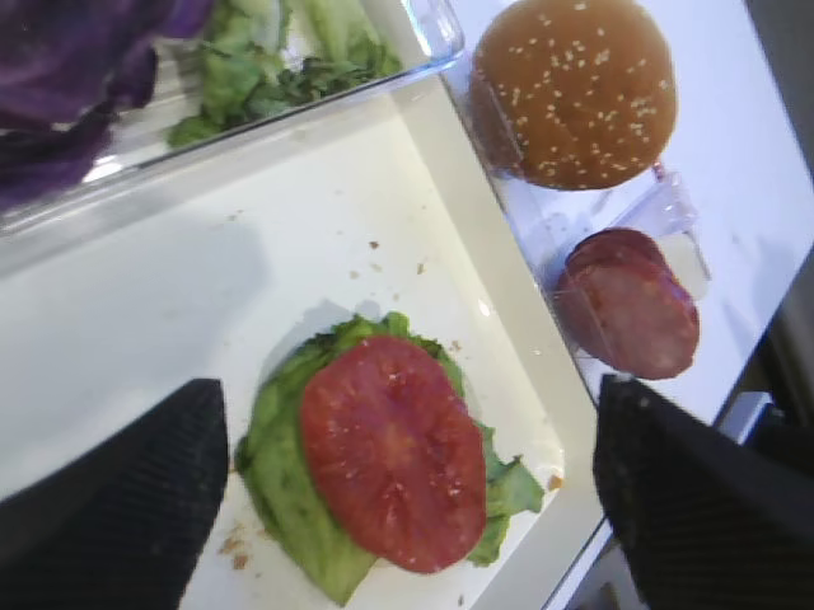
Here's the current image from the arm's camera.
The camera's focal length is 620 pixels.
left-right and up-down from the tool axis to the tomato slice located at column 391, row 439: left: 0.6 cm / down: 5.6 cm
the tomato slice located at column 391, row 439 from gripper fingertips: 9.0 cm
